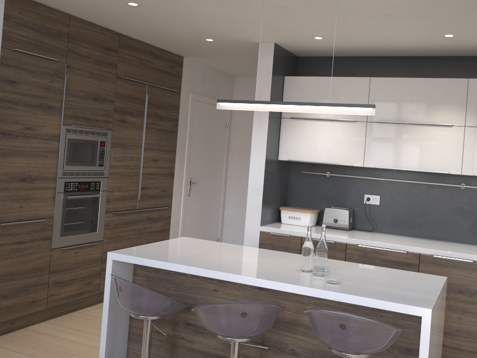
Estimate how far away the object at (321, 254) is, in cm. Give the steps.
Opposite edges: (323, 224), (323, 277)
Physical size ≈ 28.4 cm
Apparent size = 277 − 224 = 53 px
Focal length ≈ 520 px
Distance = focal length × physical size / apparent size = 520 × 28.4 / 53 = 278.6 cm
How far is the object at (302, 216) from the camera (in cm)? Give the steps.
Opposite edges: (280, 214), (317, 218)
Physical size ≈ 35.7 cm
Apparent size = √((317 − 280)² + (218 − 214)²) = 37 px
Distance = focal length × physical size / apparent size = 520 × 35.7 / 37 = 501.7 cm
